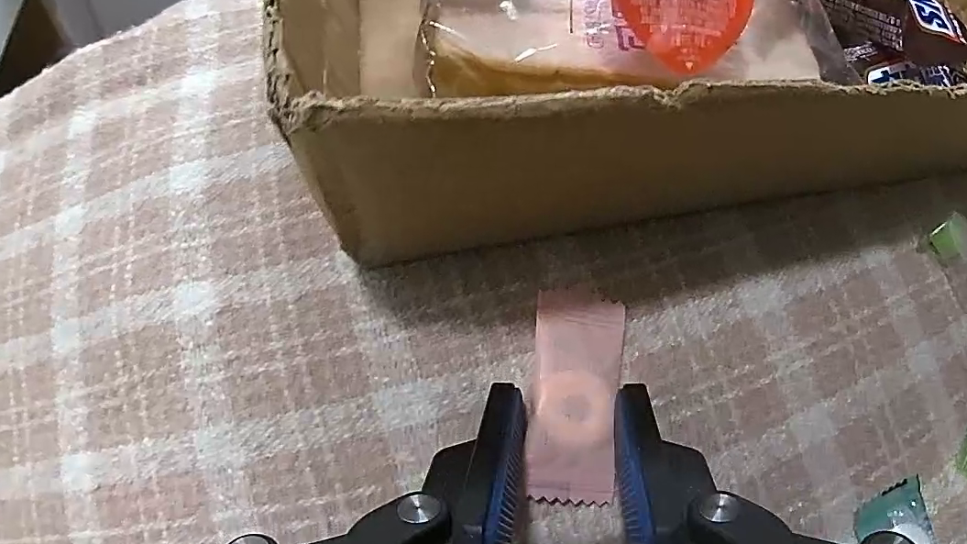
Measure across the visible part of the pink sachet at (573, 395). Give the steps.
Physical span ≈ 5.2 cm
Edges: (567, 502), (581, 286)
Span in pixels = √((581 − 567)² + (502 − 286)²) = 216 px
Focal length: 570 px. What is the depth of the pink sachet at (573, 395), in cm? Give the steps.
Depth = focal length × physical span ÷ span in pixels = 570 × 5.2 ÷ 216 = 13.7 cm
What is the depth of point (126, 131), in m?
0.14
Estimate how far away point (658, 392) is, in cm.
13.2
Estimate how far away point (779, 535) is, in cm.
7.0
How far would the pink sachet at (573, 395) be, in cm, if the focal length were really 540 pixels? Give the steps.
Depth = focal length × physical span ÷ span in pixels = 540 × 5.2 ÷ 216 = 13.0 cm
